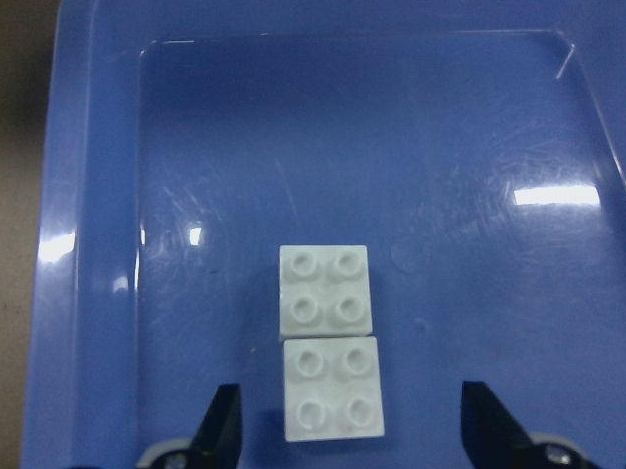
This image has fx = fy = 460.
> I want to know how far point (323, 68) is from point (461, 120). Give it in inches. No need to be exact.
roughly 3 in
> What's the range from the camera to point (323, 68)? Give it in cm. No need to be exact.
roughly 22 cm
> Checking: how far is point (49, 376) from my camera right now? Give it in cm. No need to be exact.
roughly 14 cm
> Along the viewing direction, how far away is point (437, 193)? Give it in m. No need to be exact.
roughly 0.20 m
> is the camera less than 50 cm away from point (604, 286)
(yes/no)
yes
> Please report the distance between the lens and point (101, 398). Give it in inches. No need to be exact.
roughly 6 in
